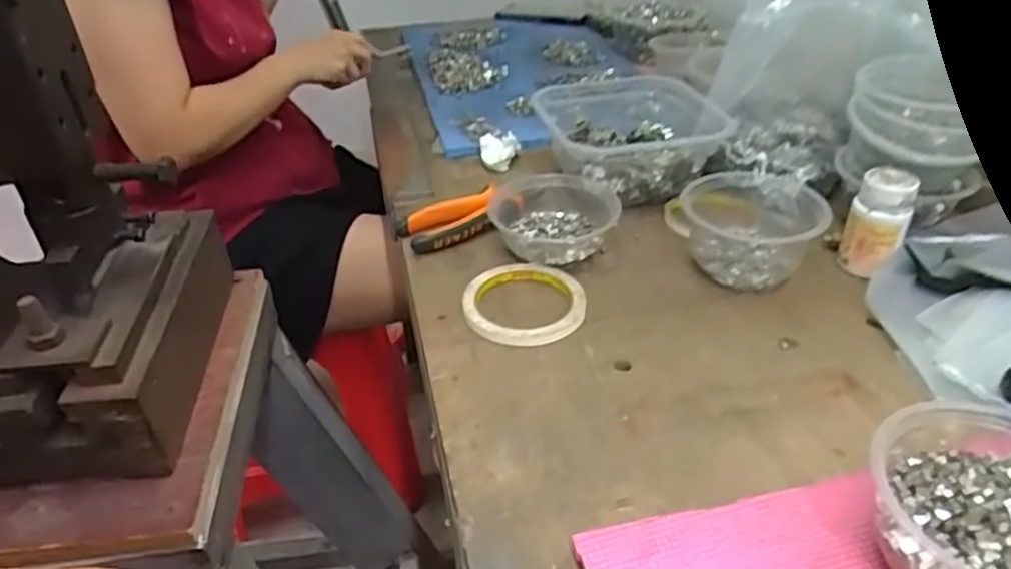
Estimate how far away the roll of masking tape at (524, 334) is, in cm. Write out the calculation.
Endpoints: (462, 305), (586, 305)
Actual size ≈ 10.2 cm
Size in pixels = 586 − 462 = 124 px
Focal length ≈ 690 px
Distance = focal length × actual size ÷ size in pixels = 690 × 10.2 ÷ 124 = 56.8 cm
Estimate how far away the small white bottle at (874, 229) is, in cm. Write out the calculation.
Endpoints: (894, 168), (861, 278)
Actual size ≈ 9.5 cm
Size in pixels = √((894 − 861)² + (278 − 168)²) = 115 px
Distance = focal length × actual size ÷ size in pixels = 690 × 9.5 ÷ 115 = 57.0 cm
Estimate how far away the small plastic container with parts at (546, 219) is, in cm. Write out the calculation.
Endpoints: (488, 214), (621, 214)
Actual size ≈ 12.3 cm
Size in pixels = 621 − 488 = 133 px
Distance = focal length × actual size ÷ size in pixels = 690 × 12.3 ÷ 133 = 63.8 cm
